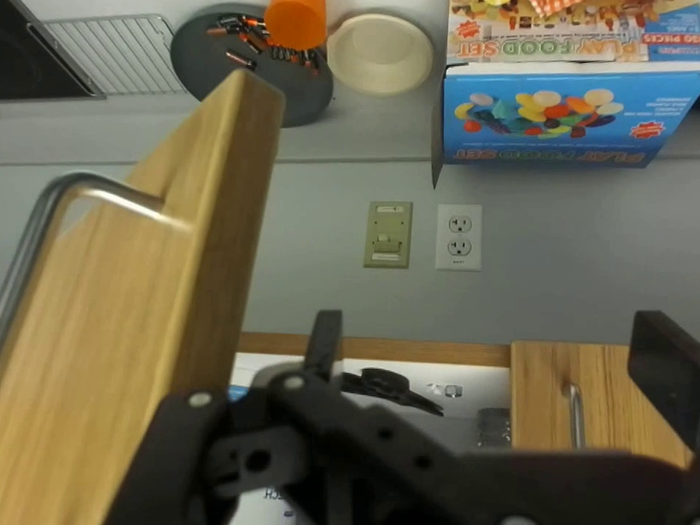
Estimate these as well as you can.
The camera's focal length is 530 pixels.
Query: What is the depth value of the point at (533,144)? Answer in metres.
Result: It's 0.709 m away.
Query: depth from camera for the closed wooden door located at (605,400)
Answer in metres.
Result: 0.360 m from the camera.
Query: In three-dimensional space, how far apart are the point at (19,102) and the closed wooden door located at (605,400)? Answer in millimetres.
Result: I'd say 1155 mm.
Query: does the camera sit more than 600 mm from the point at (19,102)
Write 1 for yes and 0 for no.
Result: 1
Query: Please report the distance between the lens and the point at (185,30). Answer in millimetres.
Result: Depth: 814 mm.
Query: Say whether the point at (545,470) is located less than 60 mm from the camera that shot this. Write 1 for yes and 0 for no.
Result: 0
